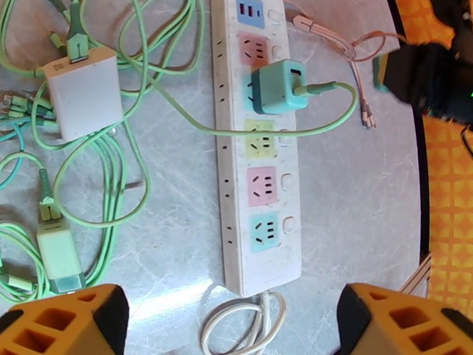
Would shifting the gripper slightly rightward, as seen by the camera, bring it nearer to the white adapter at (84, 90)?
no
From the camera's viewpoint, would 'go left of the white adapter' be a good hint for finding the power strip?
no
Suppose a lens blur is added that grows stronger with distance from the camera. Which of the power strip or the white adapter would be more blurred?
the power strip
Trimming the image from the bottom edge upward, which of the white adapter or the power strip stays visible longer?
the white adapter
